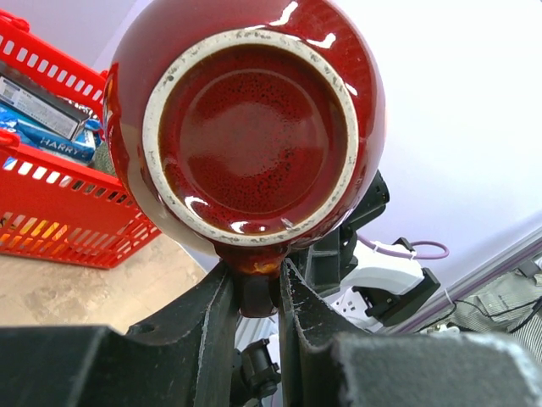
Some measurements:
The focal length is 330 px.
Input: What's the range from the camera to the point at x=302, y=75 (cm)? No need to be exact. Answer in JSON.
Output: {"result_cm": 9}
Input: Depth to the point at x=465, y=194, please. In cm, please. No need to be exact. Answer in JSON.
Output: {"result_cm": 73}
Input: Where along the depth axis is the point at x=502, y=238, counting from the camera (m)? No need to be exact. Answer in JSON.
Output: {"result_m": 0.74}
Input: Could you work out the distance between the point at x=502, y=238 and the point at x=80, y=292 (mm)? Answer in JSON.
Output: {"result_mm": 877}
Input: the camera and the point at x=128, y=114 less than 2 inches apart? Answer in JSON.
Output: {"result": false}
